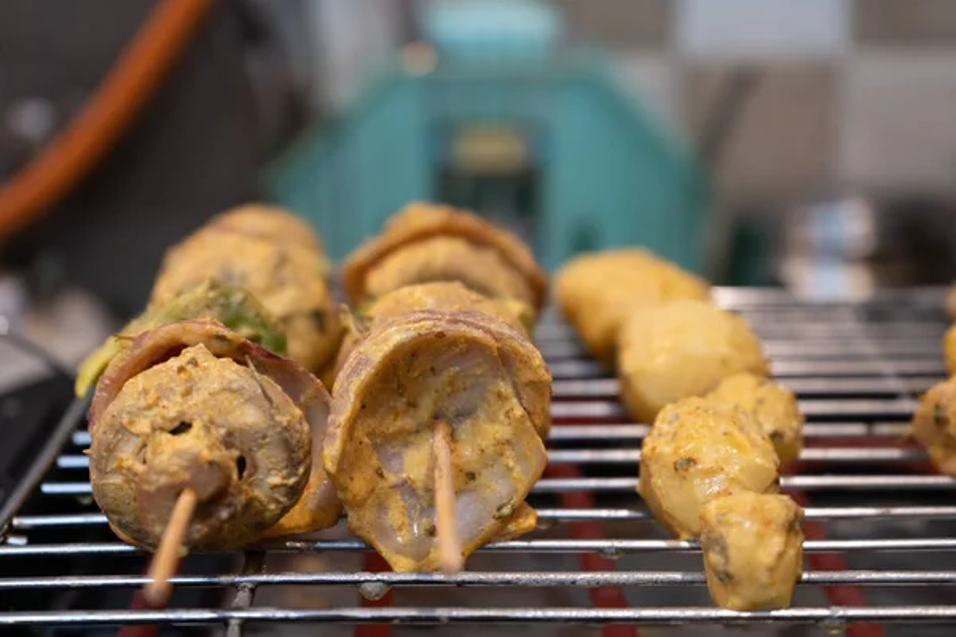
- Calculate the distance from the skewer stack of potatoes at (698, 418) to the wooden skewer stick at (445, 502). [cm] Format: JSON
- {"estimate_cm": 7.0}
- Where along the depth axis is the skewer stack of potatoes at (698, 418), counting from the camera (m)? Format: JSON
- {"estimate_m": 0.332}
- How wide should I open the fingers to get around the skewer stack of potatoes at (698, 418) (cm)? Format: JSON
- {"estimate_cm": 3.4}
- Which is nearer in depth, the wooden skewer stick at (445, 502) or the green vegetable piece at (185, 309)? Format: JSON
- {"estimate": "wooden skewer stick"}
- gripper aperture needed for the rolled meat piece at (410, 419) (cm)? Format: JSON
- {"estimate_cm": 4.5}
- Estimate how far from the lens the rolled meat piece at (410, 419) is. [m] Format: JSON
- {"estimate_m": 0.315}
